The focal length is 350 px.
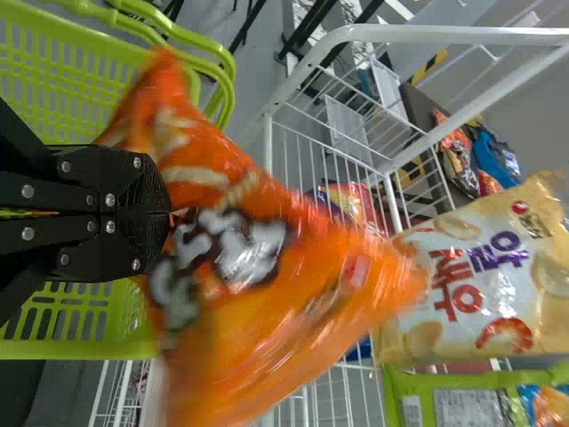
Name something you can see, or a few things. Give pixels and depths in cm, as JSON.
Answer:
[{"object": "bag", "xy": [259, 294], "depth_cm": 16.7}]

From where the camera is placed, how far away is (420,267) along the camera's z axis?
15.88 inches

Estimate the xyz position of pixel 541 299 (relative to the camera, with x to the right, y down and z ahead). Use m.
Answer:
(0.246, 0.086, 0.336)

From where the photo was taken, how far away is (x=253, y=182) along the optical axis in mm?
194

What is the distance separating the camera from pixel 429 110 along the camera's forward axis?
1551 millimetres

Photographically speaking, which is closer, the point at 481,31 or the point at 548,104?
the point at 481,31

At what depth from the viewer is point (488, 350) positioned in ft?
1.145

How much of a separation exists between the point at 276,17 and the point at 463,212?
2886 mm

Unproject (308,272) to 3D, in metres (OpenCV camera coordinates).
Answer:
(0.010, 0.030, 0.171)

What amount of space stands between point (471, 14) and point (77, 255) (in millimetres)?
2465

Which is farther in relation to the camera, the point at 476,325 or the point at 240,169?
the point at 476,325

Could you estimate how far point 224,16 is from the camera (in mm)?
2303

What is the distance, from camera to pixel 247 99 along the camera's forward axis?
2.106 metres

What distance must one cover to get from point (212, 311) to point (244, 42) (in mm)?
2466

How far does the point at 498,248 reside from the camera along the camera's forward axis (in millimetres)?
364

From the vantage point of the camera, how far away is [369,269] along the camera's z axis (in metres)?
0.174

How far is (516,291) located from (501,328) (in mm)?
40

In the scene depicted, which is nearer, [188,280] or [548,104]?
[188,280]
